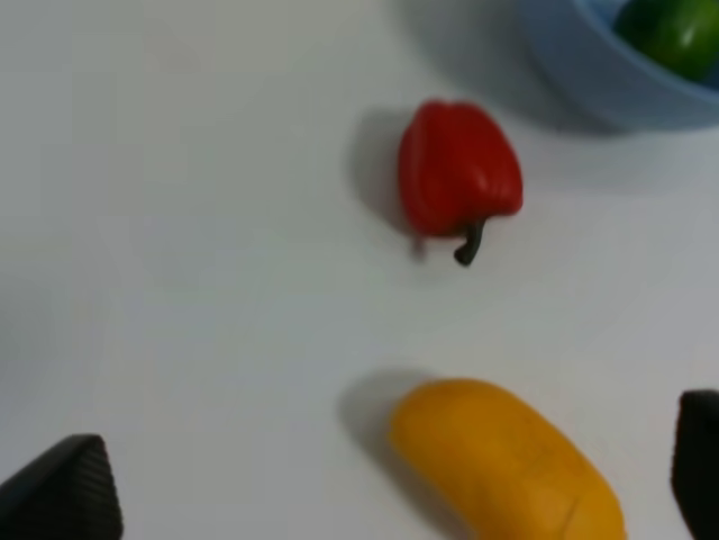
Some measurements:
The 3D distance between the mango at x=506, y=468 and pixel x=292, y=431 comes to 0.102 metres.
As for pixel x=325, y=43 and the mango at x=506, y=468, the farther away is pixel x=325, y=43.
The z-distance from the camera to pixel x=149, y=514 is 0.301 metres.
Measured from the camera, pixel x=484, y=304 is 0.391 metres away.
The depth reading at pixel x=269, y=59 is 0.419 metres.
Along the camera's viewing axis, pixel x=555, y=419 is 0.376 metres out.
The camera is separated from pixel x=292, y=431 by 0.332 metres.
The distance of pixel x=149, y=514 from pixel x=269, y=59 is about 0.265 metres.
